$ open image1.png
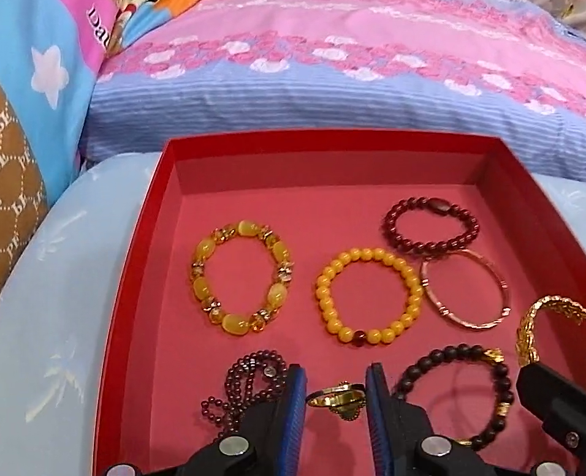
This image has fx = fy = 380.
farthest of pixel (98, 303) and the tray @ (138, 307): Pixel (98, 303)
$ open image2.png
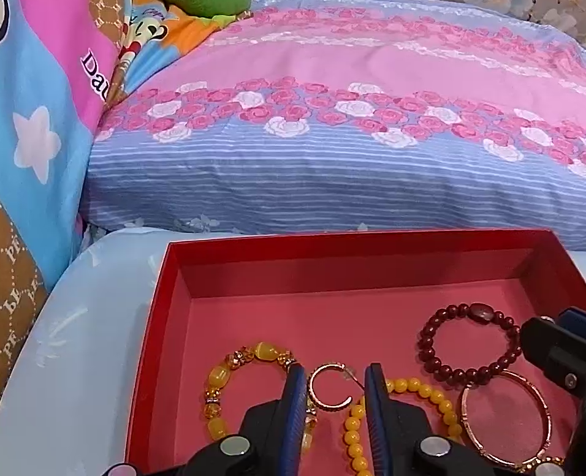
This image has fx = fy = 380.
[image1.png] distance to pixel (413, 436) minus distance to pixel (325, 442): -75 millimetres
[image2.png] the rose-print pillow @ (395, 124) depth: 326 millimetres
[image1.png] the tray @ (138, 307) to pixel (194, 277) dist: 47 millimetres
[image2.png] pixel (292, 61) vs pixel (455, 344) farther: Pixel (292, 61)
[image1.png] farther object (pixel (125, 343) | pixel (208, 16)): Pixel (208, 16)
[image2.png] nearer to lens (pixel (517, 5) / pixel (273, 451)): Pixel (273, 451)
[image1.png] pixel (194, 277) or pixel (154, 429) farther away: Pixel (194, 277)
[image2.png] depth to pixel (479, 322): 209 millimetres
